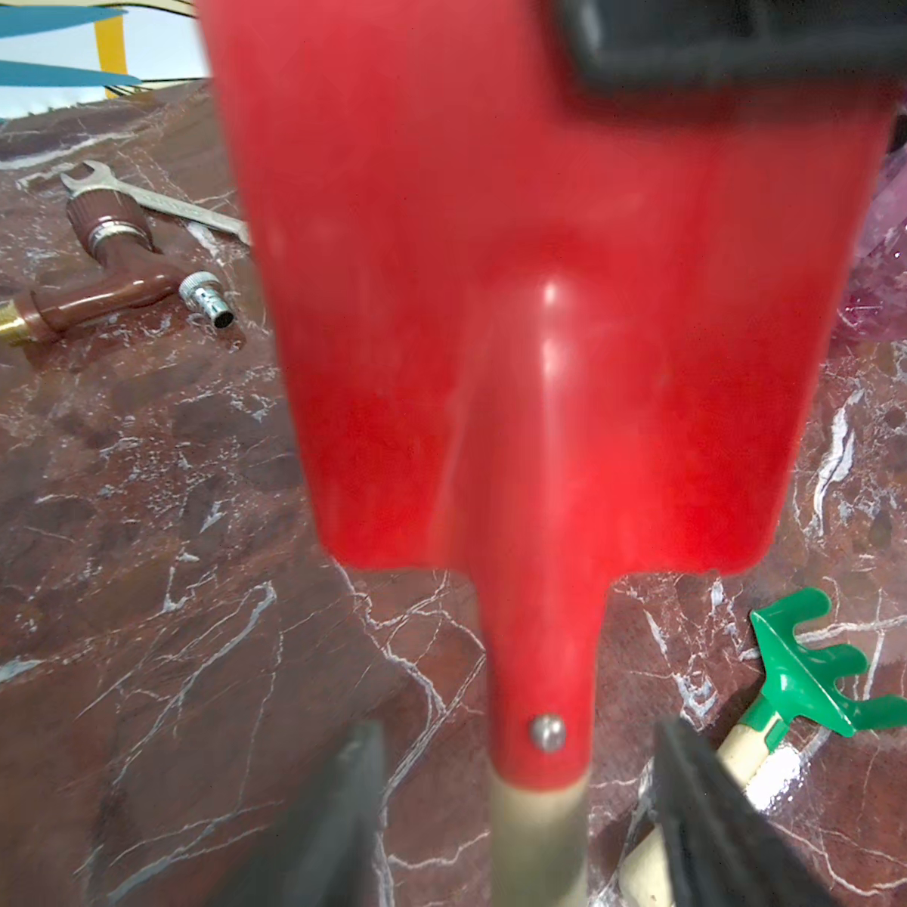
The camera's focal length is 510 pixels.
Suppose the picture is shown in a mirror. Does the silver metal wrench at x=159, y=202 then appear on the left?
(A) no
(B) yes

(A) no

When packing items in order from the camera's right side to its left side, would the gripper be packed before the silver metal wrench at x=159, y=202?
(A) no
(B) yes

(B) yes

